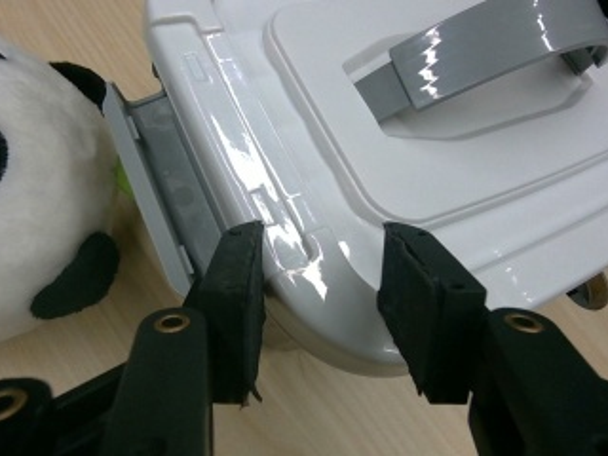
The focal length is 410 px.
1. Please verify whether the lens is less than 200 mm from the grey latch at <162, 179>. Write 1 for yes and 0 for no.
1
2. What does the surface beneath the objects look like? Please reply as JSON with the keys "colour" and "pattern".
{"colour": "light tan", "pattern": "wood grain"}
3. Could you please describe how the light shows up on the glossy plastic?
Bright, shiny reflections.
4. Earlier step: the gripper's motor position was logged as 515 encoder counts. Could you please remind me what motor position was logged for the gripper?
The gripper's motor position was logged as 515 encoder counts.
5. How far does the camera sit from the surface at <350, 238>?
~123 mm
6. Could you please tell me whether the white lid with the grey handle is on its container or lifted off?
The lid appears to be resting on top of its container.
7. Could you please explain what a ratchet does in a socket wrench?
A ratchet lets the wrench turn a fastener in one direction while the handle swings back freely in the other.
